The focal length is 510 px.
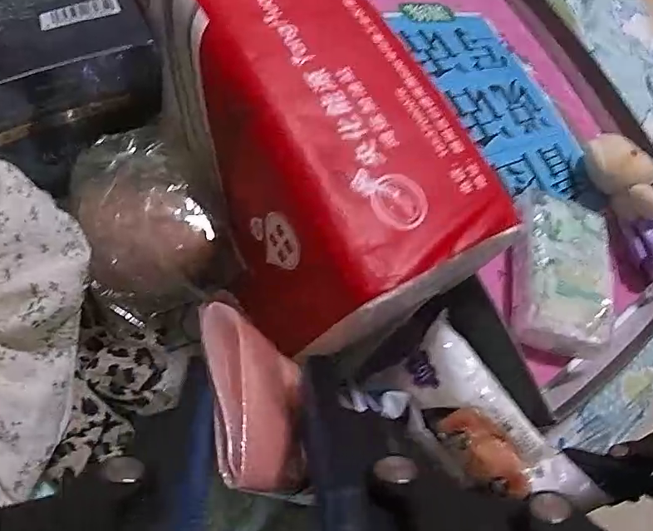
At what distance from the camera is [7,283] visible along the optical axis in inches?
4.55

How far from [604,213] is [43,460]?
32.3 cm

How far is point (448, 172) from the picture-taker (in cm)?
14.3

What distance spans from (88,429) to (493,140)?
0.821ft

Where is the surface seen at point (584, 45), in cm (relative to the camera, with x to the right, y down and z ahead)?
(21.8, -17.5, 35.3)

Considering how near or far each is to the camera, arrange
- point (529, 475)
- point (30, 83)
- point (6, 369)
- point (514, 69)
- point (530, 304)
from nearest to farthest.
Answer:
point (6, 369) → point (30, 83) → point (529, 475) → point (530, 304) → point (514, 69)

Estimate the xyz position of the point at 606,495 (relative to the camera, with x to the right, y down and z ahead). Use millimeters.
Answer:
(107, 85, 156)

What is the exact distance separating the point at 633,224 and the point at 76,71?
0.305m

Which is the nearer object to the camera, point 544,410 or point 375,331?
point 375,331

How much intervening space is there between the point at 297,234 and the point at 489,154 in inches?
7.04

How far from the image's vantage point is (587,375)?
216 mm

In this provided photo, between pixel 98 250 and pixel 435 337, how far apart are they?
11.8 cm

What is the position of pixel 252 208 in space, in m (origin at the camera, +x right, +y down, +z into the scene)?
(-0.021, -0.016, 0.144)

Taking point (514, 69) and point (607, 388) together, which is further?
point (514, 69)

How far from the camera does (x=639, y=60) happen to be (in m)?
0.415

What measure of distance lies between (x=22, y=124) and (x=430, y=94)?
0.139m

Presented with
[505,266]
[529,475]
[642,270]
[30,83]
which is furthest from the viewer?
[642,270]

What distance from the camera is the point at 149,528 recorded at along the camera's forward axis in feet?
0.223

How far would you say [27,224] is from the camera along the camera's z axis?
123 millimetres

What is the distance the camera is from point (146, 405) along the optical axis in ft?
0.511

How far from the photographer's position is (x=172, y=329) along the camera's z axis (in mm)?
180

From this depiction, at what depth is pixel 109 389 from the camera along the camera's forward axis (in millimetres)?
152

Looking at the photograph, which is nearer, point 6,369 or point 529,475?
point 6,369
